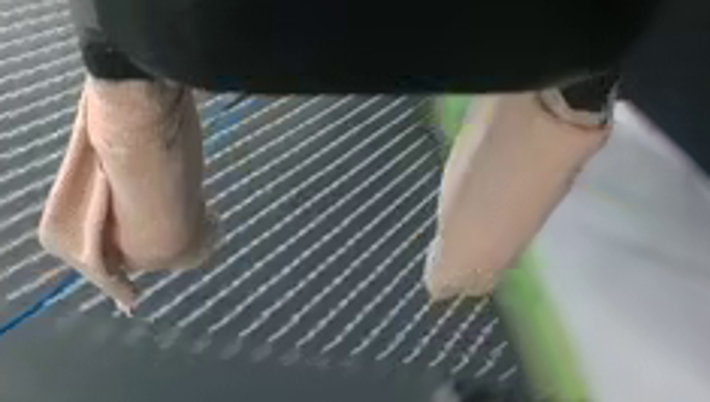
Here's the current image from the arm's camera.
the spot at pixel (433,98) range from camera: 88 centimetres.
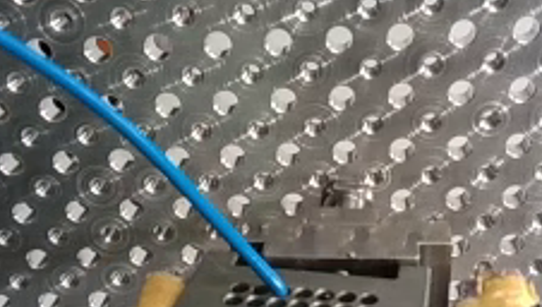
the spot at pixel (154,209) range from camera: 27 centimetres.
